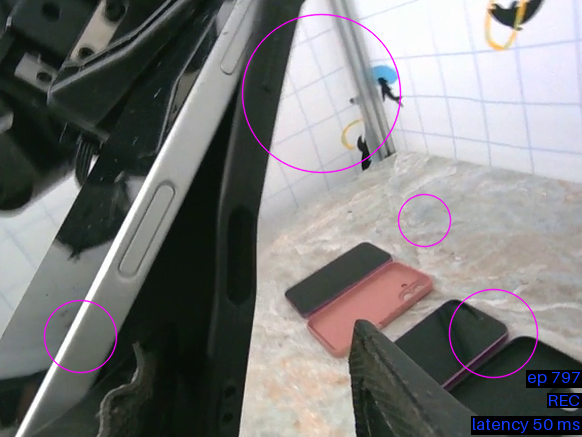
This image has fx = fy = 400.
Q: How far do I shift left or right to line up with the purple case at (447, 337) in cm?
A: That's 18.3cm to the right.
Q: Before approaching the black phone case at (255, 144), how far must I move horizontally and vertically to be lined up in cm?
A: 0.2cm to the left and 4.9cm up in the gripper's frame.
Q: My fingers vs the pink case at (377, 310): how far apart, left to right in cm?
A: 13.6cm to the right or so.
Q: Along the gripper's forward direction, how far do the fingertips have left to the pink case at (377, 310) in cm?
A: Roughly 29.5cm.
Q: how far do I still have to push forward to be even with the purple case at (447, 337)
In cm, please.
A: 22.5cm or so.
